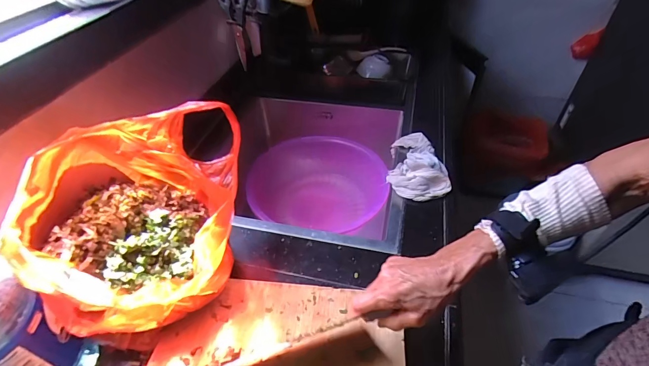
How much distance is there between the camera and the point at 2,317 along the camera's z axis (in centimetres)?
34.1

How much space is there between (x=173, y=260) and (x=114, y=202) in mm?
120

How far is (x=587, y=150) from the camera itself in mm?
1769

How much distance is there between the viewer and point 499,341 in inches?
41.13

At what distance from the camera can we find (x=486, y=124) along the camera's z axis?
170.9 centimetres

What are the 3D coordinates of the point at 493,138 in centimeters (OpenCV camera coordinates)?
(85.7, -22.4, 172.3)

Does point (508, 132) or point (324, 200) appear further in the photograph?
point (508, 132)

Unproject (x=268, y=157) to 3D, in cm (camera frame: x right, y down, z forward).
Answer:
(-15.6, -7.3, 95.2)

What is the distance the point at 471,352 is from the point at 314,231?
0.762 m

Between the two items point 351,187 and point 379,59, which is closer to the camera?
point 351,187

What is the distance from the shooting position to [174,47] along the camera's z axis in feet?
2.891

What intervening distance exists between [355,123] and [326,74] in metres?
0.182

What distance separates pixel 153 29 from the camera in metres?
0.848

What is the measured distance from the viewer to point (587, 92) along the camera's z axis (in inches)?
61.78

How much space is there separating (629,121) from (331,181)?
5.584 feet

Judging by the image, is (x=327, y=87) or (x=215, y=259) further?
(x=327, y=87)

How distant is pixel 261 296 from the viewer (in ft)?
1.646

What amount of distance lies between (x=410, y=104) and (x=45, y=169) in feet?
2.665

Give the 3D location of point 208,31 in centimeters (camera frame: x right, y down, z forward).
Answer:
(-27.7, -36.0, 81.0)

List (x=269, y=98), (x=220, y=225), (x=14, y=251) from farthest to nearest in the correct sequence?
(x=269, y=98) > (x=220, y=225) > (x=14, y=251)

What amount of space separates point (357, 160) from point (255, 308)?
54.8cm

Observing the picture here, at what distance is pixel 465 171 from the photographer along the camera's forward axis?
6.160ft

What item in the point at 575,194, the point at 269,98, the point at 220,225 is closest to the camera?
the point at 575,194
